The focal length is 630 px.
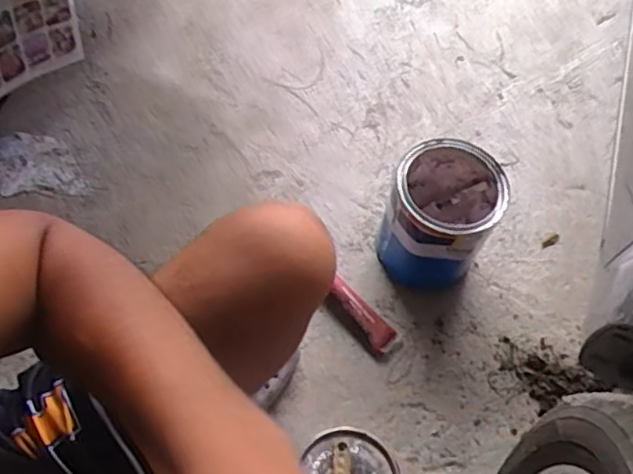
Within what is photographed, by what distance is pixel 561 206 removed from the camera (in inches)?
46.28

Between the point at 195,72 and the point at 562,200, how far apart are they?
29.27 inches

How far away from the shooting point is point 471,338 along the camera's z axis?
102.2 cm

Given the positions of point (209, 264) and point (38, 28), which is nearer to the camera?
point (209, 264)

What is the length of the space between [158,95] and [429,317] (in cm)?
66.6

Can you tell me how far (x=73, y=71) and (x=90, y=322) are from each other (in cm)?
99.0

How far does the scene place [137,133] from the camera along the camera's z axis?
1171 millimetres

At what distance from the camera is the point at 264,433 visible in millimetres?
287

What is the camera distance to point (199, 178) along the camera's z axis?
1122 millimetres

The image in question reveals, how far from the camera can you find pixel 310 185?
1.15m

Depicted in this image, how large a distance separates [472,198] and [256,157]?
404 millimetres

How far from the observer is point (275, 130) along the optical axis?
118.8 centimetres

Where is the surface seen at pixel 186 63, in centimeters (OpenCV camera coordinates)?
(-25.3, -33.7, 121.7)

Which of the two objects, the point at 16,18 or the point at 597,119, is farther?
the point at 597,119

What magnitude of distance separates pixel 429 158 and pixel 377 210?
0.532 feet

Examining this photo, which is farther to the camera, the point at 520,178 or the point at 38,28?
the point at 520,178

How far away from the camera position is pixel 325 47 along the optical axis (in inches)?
52.63

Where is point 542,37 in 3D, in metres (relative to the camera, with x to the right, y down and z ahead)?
(0.498, -0.440, 1.385)

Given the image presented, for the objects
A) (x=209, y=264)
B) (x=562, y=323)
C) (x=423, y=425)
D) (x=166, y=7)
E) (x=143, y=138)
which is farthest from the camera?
(x=166, y=7)

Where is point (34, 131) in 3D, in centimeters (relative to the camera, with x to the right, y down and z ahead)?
(-52.2, -19.7, 115.5)

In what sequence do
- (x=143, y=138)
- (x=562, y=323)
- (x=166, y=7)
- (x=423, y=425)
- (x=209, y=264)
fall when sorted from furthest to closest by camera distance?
(x=166, y=7) → (x=143, y=138) → (x=562, y=323) → (x=423, y=425) → (x=209, y=264)

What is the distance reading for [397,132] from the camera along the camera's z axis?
4.014 ft

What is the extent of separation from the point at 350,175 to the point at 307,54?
1.112 feet
